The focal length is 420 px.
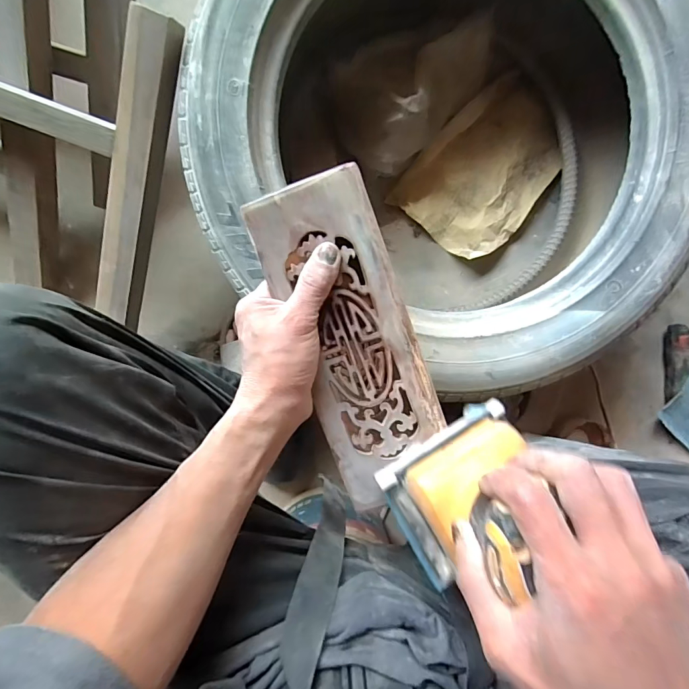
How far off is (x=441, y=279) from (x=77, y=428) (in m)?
0.547

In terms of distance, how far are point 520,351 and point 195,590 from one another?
0.378 m

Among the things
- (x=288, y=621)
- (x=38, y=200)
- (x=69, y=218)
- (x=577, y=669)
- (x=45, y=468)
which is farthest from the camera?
(x=69, y=218)

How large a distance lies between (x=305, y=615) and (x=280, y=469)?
1.060ft

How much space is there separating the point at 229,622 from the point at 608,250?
0.521 metres

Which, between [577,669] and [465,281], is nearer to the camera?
[577,669]

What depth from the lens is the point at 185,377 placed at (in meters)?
0.369

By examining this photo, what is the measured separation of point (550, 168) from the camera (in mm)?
648

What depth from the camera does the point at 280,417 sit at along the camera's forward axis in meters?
0.294

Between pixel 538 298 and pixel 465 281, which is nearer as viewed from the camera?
pixel 538 298

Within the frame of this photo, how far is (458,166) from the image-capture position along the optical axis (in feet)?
2.144

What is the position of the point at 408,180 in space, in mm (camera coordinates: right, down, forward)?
(97, -246, 635)

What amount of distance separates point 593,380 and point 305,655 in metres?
0.583

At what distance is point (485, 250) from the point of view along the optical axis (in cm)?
64.0

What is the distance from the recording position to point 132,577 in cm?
23.1

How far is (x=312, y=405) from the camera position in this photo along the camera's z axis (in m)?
0.331

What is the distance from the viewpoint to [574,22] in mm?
573

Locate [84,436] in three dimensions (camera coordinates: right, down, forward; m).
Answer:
(-0.143, 0.050, 0.232)

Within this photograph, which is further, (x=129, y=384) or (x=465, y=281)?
(x=465, y=281)

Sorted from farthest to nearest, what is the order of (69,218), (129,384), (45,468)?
(69,218)
(129,384)
(45,468)

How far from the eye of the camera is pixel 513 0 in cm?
58.1

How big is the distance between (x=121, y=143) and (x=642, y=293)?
1.941 feet

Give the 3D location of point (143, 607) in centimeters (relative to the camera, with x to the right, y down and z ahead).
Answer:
(-10.8, 14.2, 22.8)
